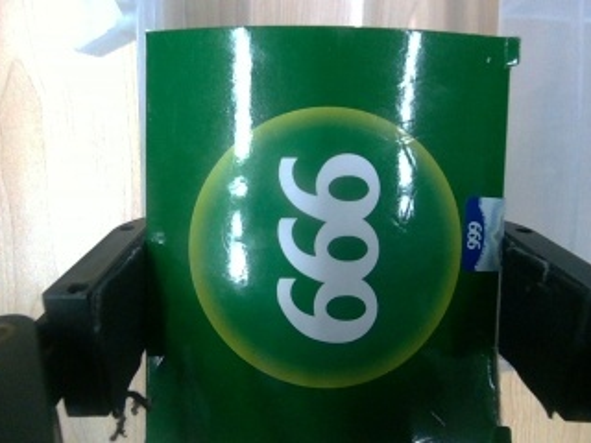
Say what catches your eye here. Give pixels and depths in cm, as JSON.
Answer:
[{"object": "green carton", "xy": [320, 250], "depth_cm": 7.2}]

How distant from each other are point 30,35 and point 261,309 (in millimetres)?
216

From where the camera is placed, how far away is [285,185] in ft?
0.23

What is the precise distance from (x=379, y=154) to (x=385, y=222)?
0.01 meters

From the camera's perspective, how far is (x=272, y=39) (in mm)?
67

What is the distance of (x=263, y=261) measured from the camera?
0.07 m

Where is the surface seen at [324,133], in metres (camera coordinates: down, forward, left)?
(-0.015, 0.070, -0.005)

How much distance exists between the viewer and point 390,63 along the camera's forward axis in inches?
2.72

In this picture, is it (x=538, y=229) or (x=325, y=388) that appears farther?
(x=538, y=229)

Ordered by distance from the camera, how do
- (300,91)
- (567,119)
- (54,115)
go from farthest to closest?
(567,119)
(54,115)
(300,91)

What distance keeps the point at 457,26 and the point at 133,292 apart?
9.68 inches

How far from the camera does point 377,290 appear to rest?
0.243ft

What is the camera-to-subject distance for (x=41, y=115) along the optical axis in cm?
20.6

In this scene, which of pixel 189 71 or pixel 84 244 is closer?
pixel 189 71

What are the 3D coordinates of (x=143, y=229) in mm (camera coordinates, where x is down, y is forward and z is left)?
(2, 88, 34)

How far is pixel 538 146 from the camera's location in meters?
0.26

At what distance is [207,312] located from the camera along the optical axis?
0.251 feet
